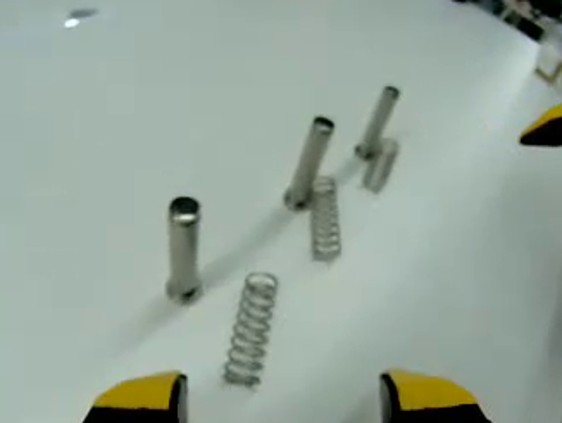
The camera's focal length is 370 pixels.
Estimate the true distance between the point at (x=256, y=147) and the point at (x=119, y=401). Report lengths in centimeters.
19.0 centimeters
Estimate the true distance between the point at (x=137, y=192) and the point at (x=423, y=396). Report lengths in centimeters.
17.5 centimeters
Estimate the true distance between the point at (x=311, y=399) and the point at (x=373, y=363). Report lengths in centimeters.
3.6 centimeters
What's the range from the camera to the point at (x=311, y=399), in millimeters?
143 millimeters
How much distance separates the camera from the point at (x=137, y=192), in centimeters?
19.7 centimeters
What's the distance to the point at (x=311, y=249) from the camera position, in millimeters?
197 millimeters
